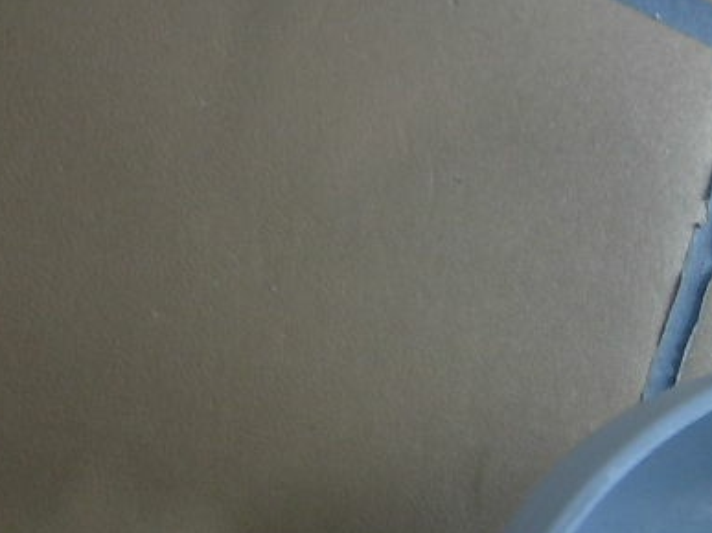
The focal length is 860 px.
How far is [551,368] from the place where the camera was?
0.654 feet

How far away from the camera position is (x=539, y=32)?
192 mm

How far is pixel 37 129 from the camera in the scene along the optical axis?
6.40 inches

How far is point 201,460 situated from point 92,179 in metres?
0.060

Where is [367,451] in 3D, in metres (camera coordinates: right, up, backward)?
(0.002, -0.040, -0.187)

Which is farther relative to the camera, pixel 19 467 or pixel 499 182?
pixel 499 182

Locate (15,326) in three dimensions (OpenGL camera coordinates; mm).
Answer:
(-64, -11, -164)

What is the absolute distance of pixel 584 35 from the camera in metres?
0.195

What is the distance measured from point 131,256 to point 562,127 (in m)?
0.099

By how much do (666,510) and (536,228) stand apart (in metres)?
0.068

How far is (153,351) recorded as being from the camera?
17.2cm

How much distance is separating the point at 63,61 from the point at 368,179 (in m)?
0.064

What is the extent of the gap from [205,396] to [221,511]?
0.025 meters

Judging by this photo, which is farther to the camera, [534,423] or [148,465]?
[534,423]

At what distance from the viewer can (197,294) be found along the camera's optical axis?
17.4 cm

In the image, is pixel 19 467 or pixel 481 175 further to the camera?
pixel 481 175

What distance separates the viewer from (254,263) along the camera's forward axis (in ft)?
0.579

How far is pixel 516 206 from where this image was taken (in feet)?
0.634

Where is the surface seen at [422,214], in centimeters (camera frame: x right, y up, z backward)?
(1.5, 1.1, -18.7)

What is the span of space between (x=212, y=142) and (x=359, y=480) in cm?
7.9

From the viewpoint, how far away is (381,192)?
184 mm
